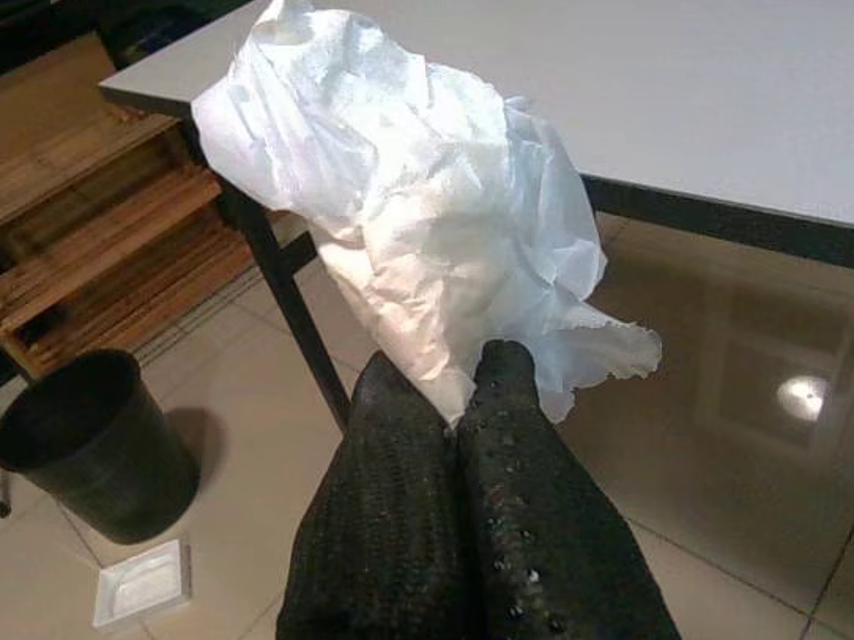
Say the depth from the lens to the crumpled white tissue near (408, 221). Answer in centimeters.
That's 8.0cm.
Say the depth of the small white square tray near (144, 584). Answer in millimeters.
It's about 982mm away.
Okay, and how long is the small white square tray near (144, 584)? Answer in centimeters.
15.4cm, roughly.
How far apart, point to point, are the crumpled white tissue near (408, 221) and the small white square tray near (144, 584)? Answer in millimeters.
Roughly 1054mm.
